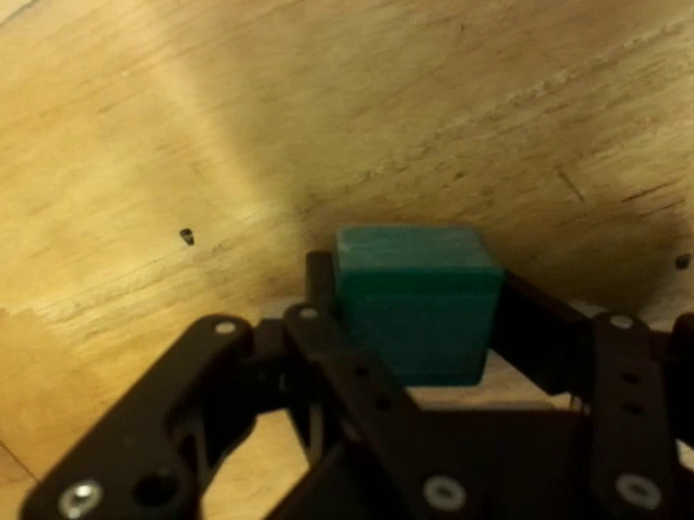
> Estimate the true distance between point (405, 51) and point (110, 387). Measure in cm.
17.1 cm
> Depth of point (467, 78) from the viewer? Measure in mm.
149 mm
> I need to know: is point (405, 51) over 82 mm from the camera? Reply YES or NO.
YES
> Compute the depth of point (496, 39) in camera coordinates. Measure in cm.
14.4 cm
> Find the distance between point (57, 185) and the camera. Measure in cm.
17.4 cm
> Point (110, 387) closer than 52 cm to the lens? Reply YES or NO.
YES
